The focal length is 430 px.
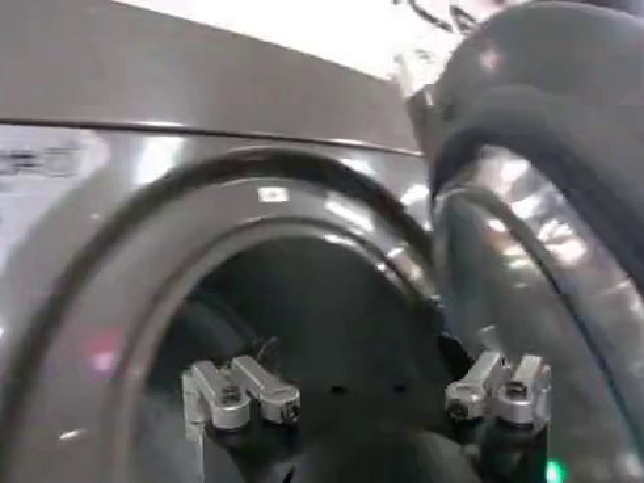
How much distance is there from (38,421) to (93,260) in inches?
4.38

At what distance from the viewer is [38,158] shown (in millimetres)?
325

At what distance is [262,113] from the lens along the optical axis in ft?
1.586

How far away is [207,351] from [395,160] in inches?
15.60

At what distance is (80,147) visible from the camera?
1.132 feet

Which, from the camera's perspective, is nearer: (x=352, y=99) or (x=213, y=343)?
(x=213, y=343)

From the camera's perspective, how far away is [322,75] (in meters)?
0.582

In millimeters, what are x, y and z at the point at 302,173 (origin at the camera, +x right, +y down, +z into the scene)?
(-22, -77, 497)

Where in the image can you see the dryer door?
[552, 290]

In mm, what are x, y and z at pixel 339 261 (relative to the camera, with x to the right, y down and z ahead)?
(20, 24, 508)

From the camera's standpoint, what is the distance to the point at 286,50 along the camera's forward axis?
54.8 centimetres

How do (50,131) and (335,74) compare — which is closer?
(50,131)

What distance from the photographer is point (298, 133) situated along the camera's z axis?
0.513 metres

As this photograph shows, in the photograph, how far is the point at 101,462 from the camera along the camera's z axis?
0.299 meters

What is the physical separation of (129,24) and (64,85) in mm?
100

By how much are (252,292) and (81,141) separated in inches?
7.56

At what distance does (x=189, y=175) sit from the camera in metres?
0.394
